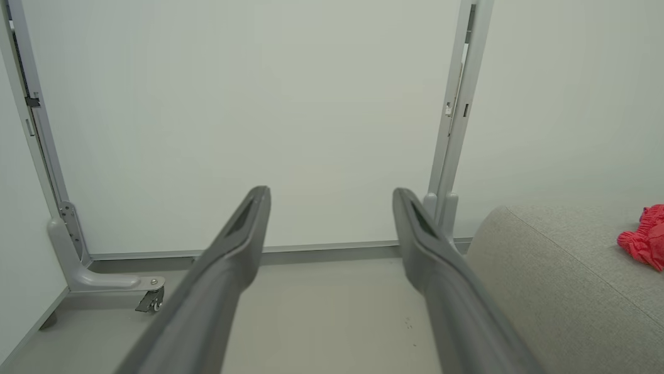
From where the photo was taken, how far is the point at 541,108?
865 millimetres

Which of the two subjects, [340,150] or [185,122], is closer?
[185,122]

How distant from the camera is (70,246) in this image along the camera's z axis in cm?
66.6

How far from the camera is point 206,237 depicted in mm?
844

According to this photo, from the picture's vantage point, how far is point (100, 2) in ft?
1.921

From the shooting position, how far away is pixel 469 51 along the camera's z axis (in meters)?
0.771

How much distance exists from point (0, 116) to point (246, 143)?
45.5 cm

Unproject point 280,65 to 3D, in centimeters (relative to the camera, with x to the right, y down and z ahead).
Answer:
(-11.7, -28.0, 70.3)

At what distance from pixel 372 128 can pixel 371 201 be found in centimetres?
21.2

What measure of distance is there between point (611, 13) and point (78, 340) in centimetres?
153.7

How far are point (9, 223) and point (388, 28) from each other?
2.839ft

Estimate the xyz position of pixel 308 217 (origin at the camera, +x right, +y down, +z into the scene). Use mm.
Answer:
(-65, 85, 875)

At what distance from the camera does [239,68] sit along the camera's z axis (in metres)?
0.688

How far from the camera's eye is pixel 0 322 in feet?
1.648

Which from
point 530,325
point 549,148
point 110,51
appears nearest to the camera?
point 530,325

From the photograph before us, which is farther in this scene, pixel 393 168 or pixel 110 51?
pixel 393 168

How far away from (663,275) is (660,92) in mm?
844

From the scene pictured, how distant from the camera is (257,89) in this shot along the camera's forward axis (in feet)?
2.339

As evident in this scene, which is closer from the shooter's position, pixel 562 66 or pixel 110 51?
pixel 110 51

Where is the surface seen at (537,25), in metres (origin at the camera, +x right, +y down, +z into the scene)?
(0.522, -0.409, 0.770)

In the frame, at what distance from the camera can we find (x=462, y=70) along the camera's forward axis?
0.790m

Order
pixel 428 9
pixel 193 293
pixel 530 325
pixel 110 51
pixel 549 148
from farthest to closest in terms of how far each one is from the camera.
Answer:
1. pixel 549 148
2. pixel 428 9
3. pixel 110 51
4. pixel 530 325
5. pixel 193 293

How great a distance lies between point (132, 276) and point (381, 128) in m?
0.723
